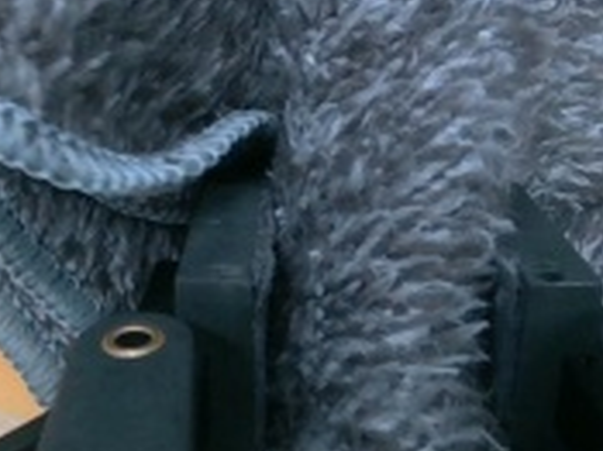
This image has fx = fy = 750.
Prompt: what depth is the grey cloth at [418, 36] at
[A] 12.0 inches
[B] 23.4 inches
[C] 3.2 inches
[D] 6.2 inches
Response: C

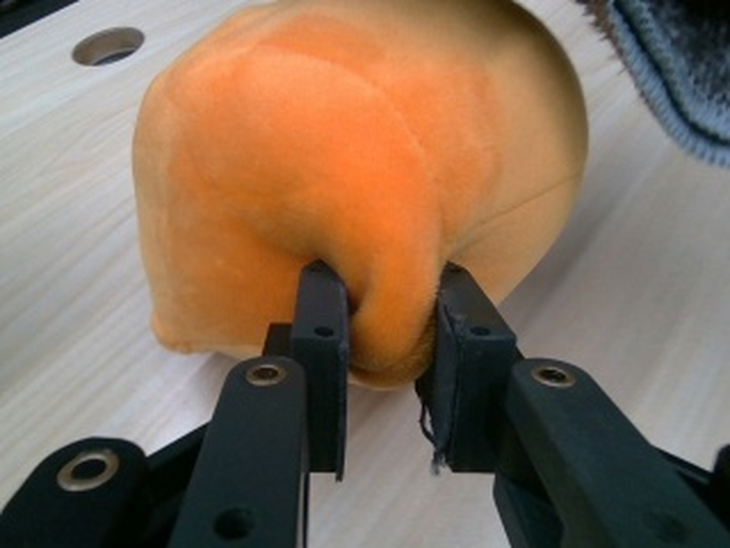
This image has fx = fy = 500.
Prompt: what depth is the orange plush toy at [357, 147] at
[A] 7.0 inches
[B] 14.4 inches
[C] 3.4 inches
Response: C

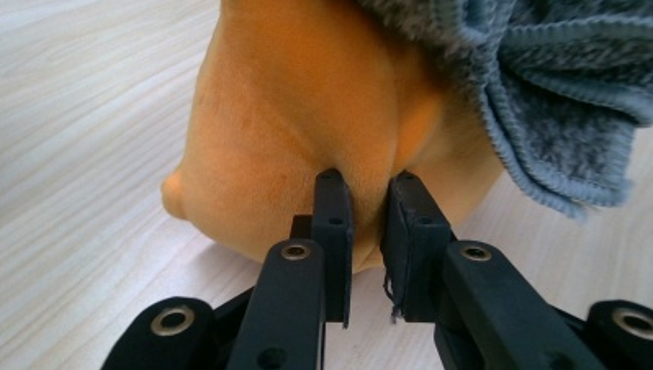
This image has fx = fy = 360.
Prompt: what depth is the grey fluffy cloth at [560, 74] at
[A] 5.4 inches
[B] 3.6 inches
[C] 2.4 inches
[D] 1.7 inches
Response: B

